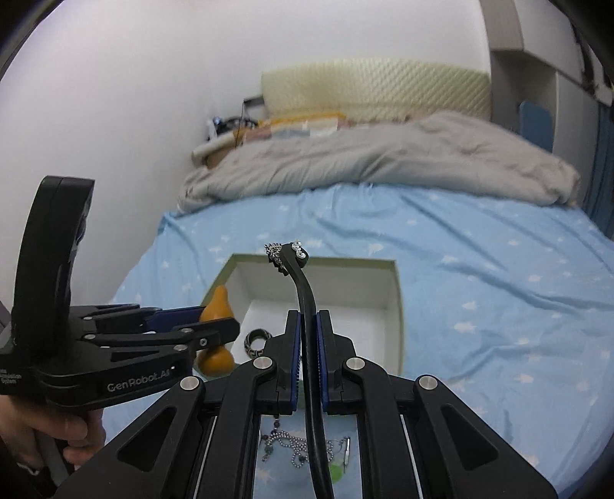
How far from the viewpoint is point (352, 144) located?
888 mm

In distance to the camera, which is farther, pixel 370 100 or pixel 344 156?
pixel 370 100

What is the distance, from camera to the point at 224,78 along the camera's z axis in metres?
1.454

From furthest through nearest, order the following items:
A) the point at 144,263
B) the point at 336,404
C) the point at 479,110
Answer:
the point at 479,110
the point at 144,263
the point at 336,404

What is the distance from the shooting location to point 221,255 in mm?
548

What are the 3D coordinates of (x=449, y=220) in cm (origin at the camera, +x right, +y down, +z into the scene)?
(35.2, -8.8, 49.5)

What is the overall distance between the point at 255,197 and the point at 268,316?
476mm

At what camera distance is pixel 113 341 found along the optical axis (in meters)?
0.082

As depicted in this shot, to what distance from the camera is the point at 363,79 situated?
1.280 m

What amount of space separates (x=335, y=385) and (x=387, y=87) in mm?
1810

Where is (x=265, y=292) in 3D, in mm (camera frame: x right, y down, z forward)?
(-67, 61, 396)

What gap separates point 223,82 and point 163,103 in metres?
0.686

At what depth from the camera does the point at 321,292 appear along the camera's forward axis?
1.204ft

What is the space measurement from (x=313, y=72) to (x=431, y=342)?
5.808 ft

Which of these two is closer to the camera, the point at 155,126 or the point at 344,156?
the point at 344,156

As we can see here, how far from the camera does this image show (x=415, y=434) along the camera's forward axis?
0.053 m

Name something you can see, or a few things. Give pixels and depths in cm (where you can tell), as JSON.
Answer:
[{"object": "gourd", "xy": [217, 307], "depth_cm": 17.7}, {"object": "box", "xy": [397, 307], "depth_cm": 25.7}, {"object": "black band", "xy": [305, 299]}]

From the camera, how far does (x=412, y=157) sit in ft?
2.044
